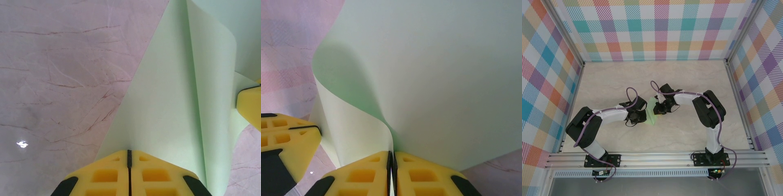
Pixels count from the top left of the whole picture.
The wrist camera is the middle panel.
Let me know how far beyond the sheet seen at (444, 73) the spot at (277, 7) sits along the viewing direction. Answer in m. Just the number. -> 0.06
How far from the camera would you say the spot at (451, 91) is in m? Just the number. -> 0.06
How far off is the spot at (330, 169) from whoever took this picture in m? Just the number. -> 0.16
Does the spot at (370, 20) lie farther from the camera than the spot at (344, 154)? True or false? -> False.
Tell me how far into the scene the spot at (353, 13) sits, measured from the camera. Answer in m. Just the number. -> 0.08
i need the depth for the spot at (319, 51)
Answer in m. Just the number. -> 0.11
